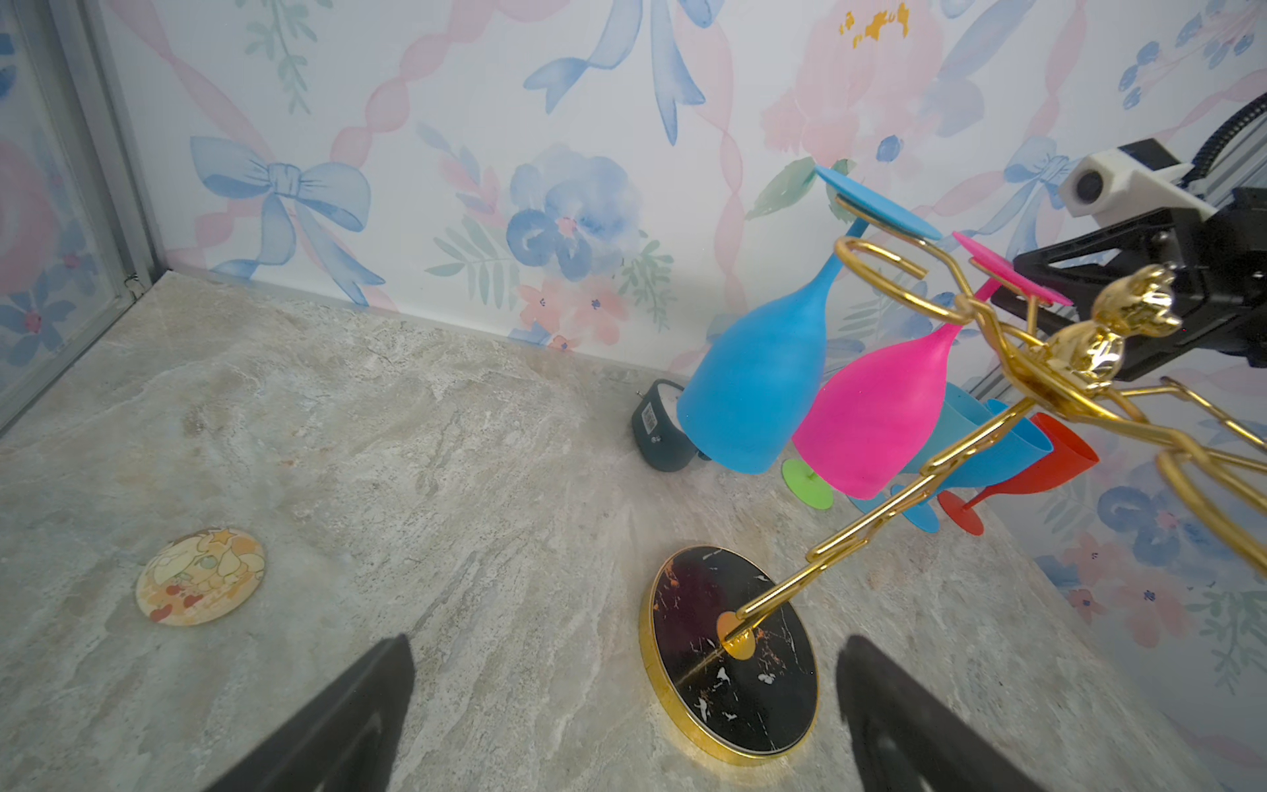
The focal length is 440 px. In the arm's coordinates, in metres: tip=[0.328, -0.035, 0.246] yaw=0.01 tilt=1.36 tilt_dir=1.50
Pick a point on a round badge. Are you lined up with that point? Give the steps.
Round badge: pixel (200, 579)
Going straight down, the gripper lands: below the picture
Gap right in the picture ~ -0.185 m
Gap up in the picture ~ 0.107 m
Picture right, in the arm's axes = (cos(yaw), sin(yaw)) = (cos(0.01), sin(0.01)) = (1.000, 0.010)
Picture up, in the arm's axes = (-sin(yaw), cos(yaw)) = (-0.010, 1.000)
Move = gap right * picture right + gap up * picture up = -0.185 * (1.000, 0.010) + 0.107 * (-0.010, 1.000) = (-0.186, 0.105) m
Goal = tip + move = (0.328, -0.035) + (-0.186, 0.105) = (0.142, 0.070) m
Distance to move = sqrt((-0.186)**2 + 0.105**2) = 0.214 m
Lined up (within 0.02 m)? 0.214 >= 0.02, so no
